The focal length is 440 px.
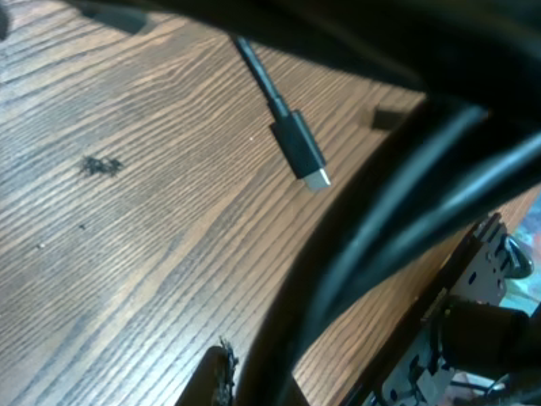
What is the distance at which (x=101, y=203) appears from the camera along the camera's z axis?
0.854 feet

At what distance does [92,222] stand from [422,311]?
0.299 meters

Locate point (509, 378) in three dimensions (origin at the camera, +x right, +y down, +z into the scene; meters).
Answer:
(0.176, 0.129, 0.327)

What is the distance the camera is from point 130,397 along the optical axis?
268 mm

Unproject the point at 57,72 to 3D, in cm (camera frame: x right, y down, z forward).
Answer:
(-12.2, -7.5, 24.8)

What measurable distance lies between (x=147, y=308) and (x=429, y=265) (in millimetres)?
286

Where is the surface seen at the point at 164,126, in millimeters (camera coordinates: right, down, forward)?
(-69, -49, 285)

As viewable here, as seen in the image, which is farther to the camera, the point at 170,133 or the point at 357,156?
the point at 357,156

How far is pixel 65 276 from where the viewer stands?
24.7 cm

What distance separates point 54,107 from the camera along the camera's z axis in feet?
0.808

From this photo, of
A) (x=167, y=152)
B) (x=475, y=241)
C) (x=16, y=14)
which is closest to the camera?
(x=16, y=14)

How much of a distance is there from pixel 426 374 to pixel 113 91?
34.2 cm

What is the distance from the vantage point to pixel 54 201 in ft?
0.805

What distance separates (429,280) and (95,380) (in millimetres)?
321

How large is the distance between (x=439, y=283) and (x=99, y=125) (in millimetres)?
340

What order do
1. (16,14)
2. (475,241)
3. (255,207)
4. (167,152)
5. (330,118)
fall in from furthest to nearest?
(475,241), (330,118), (255,207), (167,152), (16,14)

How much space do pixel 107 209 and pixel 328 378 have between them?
0.226m

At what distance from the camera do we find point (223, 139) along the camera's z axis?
310 millimetres

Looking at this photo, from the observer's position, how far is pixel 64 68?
25.0cm

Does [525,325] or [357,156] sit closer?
[525,325]

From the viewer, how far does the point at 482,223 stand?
1.566 feet

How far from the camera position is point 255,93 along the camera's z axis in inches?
12.86

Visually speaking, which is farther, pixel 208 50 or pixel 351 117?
pixel 351 117
